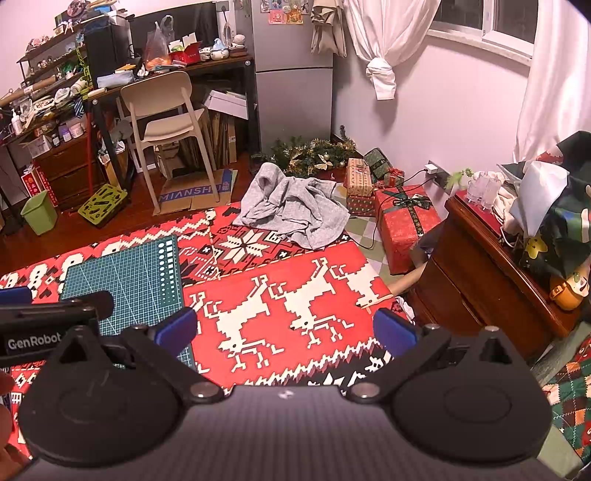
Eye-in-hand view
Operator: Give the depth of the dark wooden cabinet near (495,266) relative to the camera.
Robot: 55.7 centimetres.
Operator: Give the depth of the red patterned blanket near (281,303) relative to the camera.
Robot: 45.6 centimetres.
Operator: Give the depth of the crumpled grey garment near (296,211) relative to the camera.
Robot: 61.6 centimetres.
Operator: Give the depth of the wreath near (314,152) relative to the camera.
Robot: 164.6 centimetres.
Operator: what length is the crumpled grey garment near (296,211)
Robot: 24.8 centimetres.
